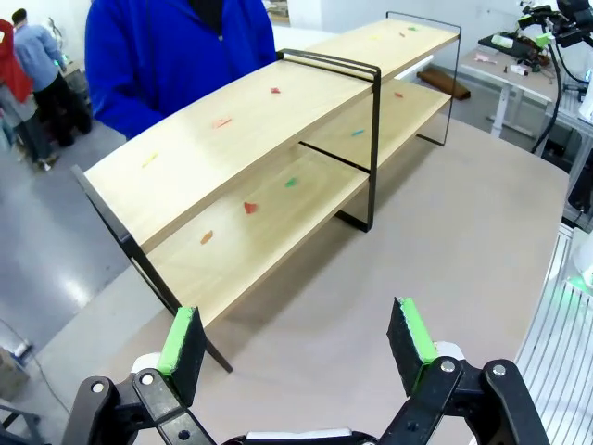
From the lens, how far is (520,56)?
63.40 inches

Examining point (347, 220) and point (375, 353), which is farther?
point (347, 220)

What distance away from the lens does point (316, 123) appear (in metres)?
0.404

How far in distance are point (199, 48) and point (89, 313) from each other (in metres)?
1.628

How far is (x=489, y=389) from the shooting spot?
0.264ft

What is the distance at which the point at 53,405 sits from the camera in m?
1.283

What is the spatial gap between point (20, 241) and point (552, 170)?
3343 millimetres

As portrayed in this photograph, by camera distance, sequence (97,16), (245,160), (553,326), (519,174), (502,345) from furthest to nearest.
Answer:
(519,174) > (553,326) > (97,16) > (502,345) > (245,160)

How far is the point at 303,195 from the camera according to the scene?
1.888 feet

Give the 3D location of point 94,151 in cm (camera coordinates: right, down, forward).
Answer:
(-198.8, -75.1, 284.3)

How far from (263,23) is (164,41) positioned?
0.335m

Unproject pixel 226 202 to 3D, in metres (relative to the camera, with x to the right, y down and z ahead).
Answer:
(-0.124, -0.045, 0.583)

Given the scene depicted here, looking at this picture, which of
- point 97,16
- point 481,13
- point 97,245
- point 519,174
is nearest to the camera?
point 97,16

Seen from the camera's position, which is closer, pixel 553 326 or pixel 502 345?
pixel 502 345

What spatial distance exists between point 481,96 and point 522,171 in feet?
8.915

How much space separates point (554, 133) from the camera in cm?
194.3

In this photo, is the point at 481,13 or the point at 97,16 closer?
the point at 97,16

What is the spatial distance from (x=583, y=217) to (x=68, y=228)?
3.606 meters

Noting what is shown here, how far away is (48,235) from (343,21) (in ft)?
10.421

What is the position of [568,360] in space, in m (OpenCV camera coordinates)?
(0.646, 0.314, 0.565)

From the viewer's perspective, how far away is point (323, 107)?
1.384ft

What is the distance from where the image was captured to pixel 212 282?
1.548ft

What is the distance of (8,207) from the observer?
8.075ft
